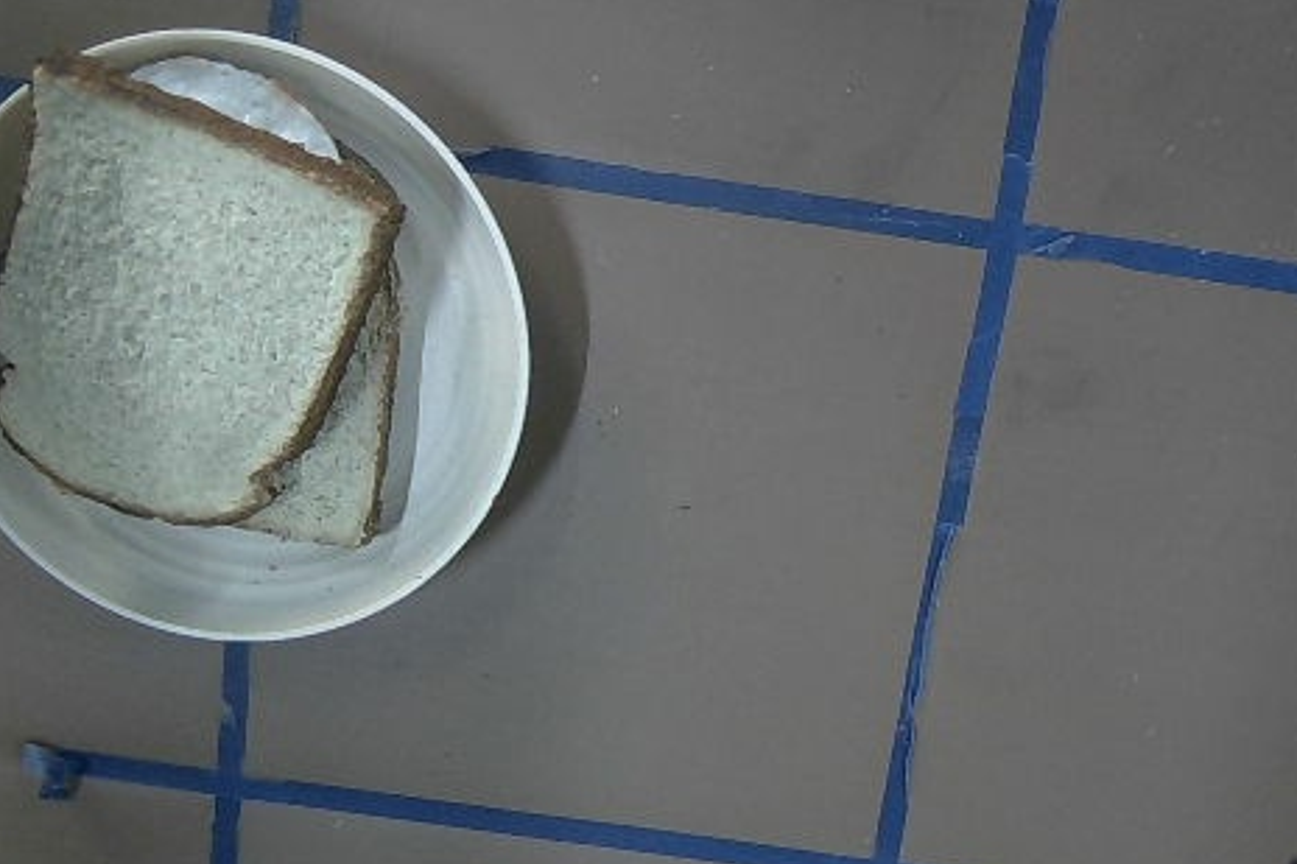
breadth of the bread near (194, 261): 10.4cm.
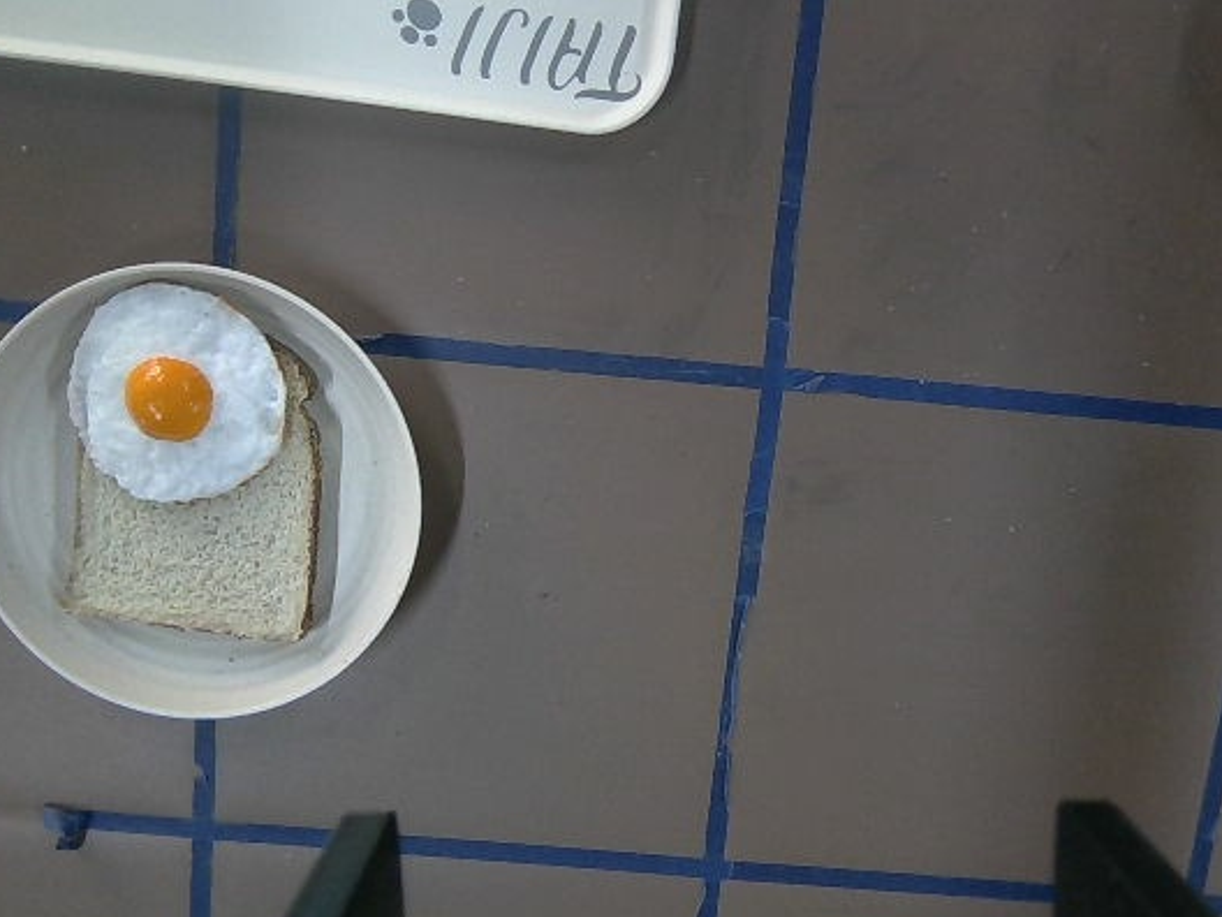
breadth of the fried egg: 9.0cm.
